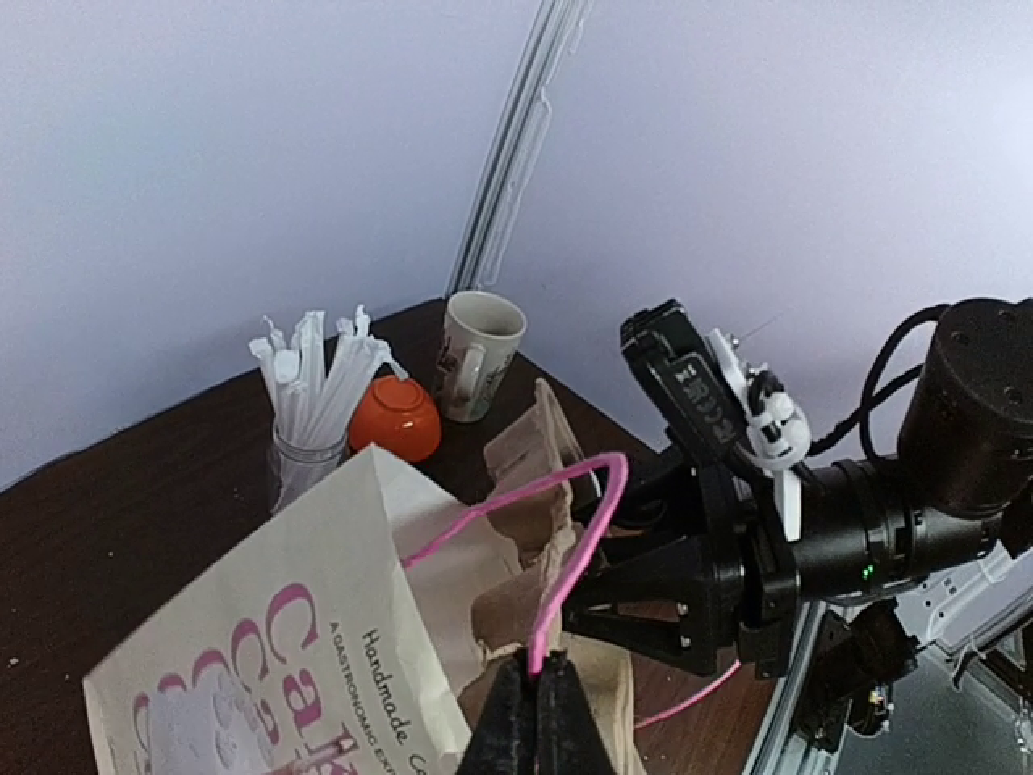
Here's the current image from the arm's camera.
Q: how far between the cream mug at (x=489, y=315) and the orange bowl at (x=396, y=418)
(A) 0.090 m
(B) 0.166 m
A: (B) 0.166 m
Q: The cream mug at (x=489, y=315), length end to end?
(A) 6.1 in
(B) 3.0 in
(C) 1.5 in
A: (A) 6.1 in
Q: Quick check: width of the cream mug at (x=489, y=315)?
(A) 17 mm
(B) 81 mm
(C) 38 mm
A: (B) 81 mm
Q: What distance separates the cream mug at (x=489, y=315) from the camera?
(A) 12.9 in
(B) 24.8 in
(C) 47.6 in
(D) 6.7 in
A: (B) 24.8 in
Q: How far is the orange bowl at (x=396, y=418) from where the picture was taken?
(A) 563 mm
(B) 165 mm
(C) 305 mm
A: (A) 563 mm
